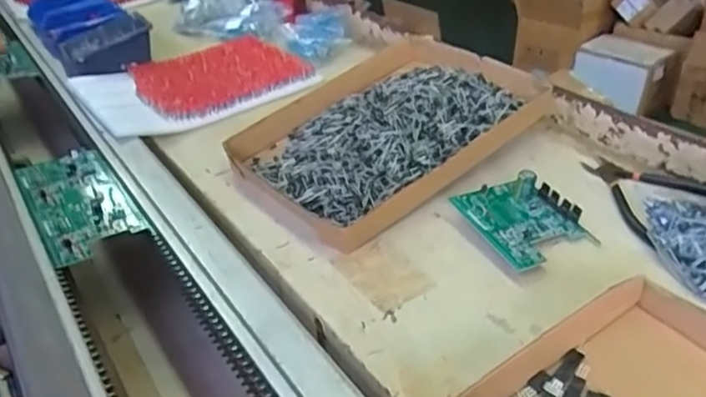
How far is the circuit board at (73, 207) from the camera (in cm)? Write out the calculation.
Endpoints: (41, 161), (88, 258)
Real size ≈ 11.9 cm
Apparent size = sqrt((88 - 41)^2 + (258 - 161)^2) = 108 px
Focal length ≈ 630 px
Depth = focal length * real size / apparent size = 630 * 11.9 / 108 = 69.4 cm
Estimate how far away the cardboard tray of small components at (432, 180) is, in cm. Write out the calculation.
Endpoints: (265, 210), (512, 67)
Real size ≈ 33.5 cm
Apparent size = sqrt((512 - 265)^2 + (210 - 67)^2) = 285 px
Depth = focal length * real size / apparent size = 630 * 33.5 / 285 = 74.1 cm
